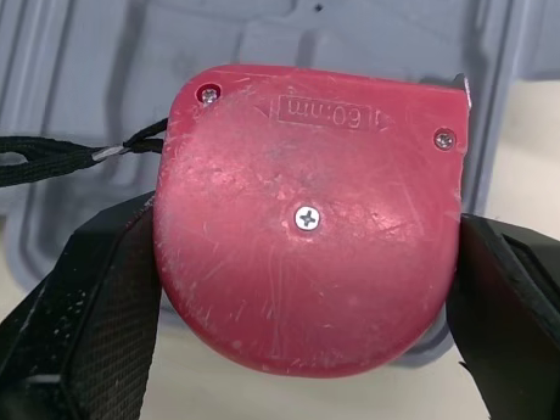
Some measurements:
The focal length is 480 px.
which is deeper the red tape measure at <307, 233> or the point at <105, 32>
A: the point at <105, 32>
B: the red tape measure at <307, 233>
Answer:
A
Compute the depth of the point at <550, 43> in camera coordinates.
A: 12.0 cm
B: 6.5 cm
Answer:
A
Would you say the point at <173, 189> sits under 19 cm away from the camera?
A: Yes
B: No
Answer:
A
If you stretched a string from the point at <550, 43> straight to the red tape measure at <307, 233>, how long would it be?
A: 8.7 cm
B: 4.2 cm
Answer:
A
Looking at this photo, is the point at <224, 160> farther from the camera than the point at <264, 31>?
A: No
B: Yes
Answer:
A
